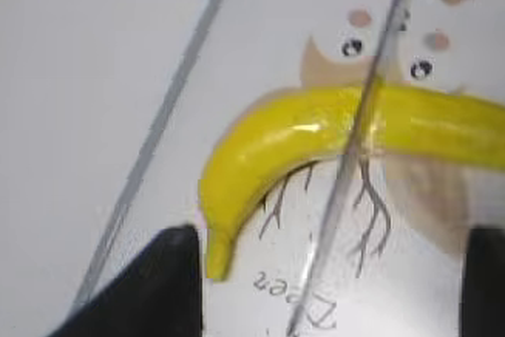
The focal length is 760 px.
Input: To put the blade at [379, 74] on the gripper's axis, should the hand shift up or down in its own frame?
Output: down
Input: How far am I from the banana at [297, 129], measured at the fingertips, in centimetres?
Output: about 25.0 cm
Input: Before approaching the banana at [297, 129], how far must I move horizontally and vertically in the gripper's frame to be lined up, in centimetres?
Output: left by 1.3 cm; down by 7.8 cm
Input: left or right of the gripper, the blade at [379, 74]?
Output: right
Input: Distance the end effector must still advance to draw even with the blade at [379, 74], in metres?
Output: about 0.271 m
